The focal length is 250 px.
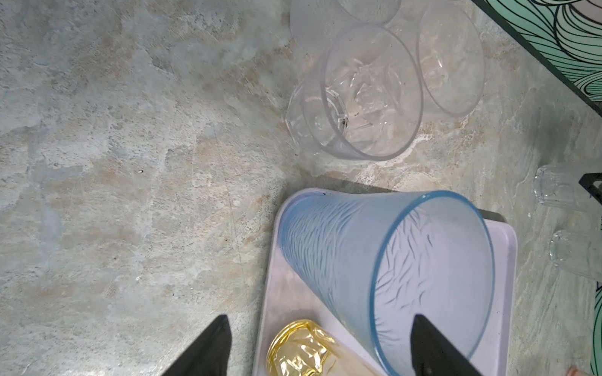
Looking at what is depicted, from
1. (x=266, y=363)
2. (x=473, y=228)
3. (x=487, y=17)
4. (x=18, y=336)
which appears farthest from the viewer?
(x=487, y=17)

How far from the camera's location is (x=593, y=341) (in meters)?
0.515

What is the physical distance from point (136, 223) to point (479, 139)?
41.4 centimetres

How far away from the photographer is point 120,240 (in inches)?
7.44

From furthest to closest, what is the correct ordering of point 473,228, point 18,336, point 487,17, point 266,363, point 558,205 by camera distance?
point 558,205 > point 487,17 > point 266,363 > point 18,336 > point 473,228

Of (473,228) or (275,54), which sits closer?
(473,228)

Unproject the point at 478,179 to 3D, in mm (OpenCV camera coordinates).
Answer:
(254, -11, 345)

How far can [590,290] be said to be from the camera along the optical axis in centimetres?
50.4

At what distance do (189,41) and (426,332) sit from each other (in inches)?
9.05

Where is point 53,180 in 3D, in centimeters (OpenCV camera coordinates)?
(-15.6, -0.5, 17.5)

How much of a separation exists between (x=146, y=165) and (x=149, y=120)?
1.22 inches

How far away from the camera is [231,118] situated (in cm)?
21.5

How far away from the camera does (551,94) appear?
0.427m

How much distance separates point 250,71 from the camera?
0.220 metres

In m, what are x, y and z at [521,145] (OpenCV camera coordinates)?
(0.363, -0.066, 0.389)

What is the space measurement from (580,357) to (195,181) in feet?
2.584

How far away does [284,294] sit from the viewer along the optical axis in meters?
0.234

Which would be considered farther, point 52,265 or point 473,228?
point 52,265

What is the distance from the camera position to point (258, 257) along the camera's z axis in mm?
226

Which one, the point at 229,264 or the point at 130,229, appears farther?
the point at 229,264

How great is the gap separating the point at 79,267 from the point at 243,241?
0.105 m

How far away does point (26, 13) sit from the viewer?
16.8 centimetres

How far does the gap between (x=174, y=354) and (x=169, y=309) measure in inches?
1.29
